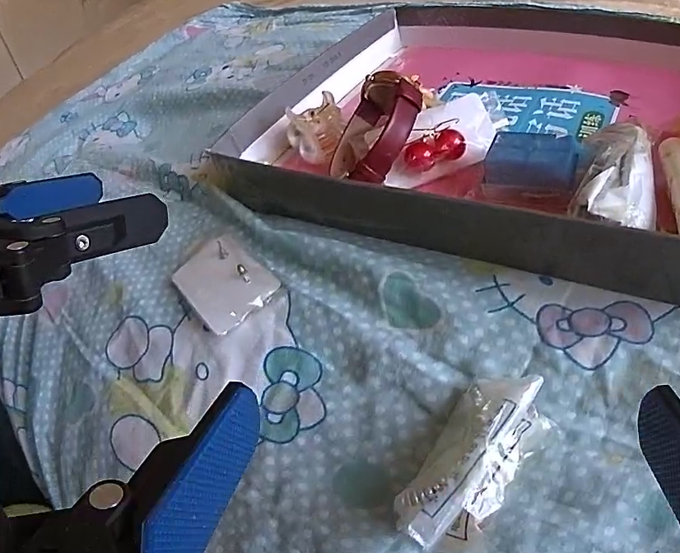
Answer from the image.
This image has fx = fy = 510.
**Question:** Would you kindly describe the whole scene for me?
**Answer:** A patterned cloth with cartoon characters and bows covers a surface, and a shallow open box of small accessories and packaged items sits towards the back. Two small items in clear wrapping lie on the cloth in front of the box. Black and blue gripper fingers reach in from the edges of the picture.

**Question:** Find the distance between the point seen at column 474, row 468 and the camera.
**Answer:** 0.15m.

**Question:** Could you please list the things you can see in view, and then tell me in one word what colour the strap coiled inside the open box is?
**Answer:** Red

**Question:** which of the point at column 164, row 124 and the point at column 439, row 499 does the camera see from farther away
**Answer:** The point at column 164, row 124.

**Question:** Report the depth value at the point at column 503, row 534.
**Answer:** 0.15m.

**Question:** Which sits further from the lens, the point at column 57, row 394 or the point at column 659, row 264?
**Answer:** The point at column 57, row 394.

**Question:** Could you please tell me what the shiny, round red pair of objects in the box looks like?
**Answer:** A pair of cherry-shaped ornaments

